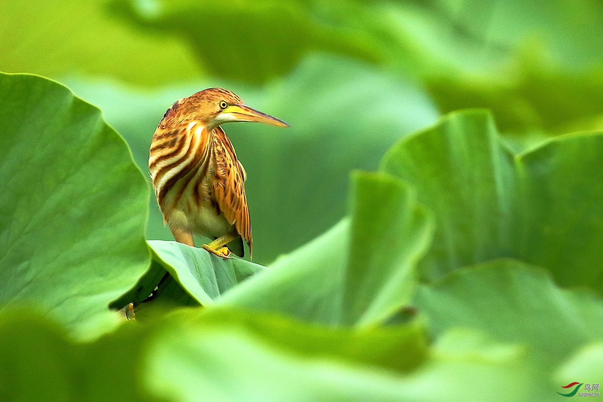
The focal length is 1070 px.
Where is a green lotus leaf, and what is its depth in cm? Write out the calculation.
Location: (349, 261)
Endpoints: (222, 304), (427, 212)
Span in the image = √((427 - 222)² + (304 - 212)²) = 225 px
True span ≈ 16.0 cm
Distance from the camera = focal length × true span / span in the image = 1070 × 16.0 / 225 = 76.1 cm
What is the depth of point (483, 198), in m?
0.850
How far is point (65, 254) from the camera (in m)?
0.861
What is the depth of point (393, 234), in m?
0.749
